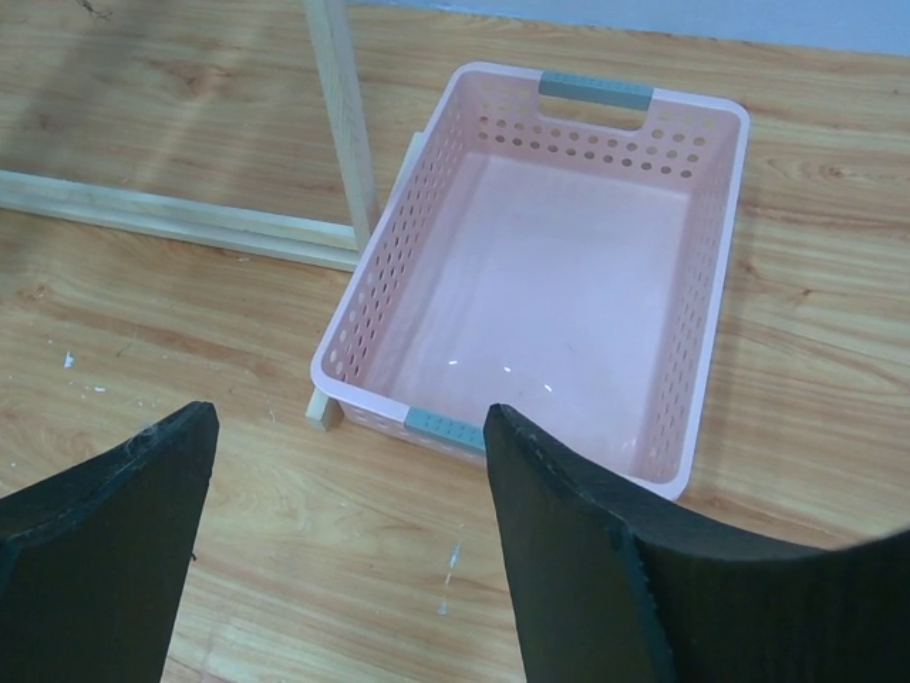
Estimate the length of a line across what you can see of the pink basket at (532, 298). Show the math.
True size ≈ 20.9 cm
Edge pixels: (369, 241), (718, 303)
Size in the image = √((718 - 369)² + (303 - 241)²) = 354 px
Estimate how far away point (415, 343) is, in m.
0.447
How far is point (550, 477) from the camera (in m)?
0.095
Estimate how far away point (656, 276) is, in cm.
45.1
